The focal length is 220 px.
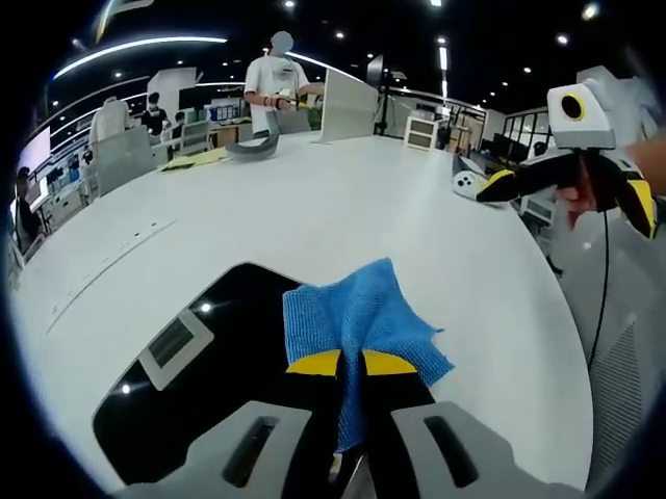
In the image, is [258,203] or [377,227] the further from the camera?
[258,203]

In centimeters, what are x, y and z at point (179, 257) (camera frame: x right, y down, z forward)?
(-18.5, 0.3, 19.5)

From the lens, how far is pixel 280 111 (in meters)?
1.17

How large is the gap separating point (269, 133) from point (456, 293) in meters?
1.45

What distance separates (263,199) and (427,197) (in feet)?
1.00

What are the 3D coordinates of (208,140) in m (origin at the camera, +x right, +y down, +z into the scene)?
(-1.893, -1.580, 2.327)

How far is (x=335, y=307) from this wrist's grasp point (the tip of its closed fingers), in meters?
0.02

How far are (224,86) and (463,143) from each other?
662.7 centimetres

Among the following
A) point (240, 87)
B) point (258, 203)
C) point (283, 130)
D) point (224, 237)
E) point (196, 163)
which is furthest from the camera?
point (240, 87)

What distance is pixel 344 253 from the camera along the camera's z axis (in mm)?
228

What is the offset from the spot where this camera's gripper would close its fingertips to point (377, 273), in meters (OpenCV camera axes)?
(0.024, -0.037, 0.023)

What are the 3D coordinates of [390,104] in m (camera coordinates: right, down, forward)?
(0.405, -1.327, 1.589)

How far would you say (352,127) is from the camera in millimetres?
1085

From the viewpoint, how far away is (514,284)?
20.8 centimetres

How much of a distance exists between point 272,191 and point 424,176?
40.6 cm

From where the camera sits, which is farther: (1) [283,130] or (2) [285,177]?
(1) [283,130]

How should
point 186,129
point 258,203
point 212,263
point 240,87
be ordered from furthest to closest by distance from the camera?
point 240,87
point 186,129
point 258,203
point 212,263

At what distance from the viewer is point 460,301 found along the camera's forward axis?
0.18 meters

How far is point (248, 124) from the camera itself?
11.969 feet

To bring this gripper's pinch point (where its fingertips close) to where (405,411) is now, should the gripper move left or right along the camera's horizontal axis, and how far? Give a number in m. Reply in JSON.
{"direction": "right", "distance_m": 0.022}

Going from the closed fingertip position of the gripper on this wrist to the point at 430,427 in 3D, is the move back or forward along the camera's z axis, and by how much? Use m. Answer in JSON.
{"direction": "back", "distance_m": 0.072}

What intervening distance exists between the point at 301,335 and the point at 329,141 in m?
0.99

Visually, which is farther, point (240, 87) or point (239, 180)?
point (240, 87)

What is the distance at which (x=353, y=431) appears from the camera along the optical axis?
0.08 meters

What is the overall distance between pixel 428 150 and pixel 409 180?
0.82 meters

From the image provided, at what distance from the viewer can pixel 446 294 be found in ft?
0.62

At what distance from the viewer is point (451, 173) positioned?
660mm
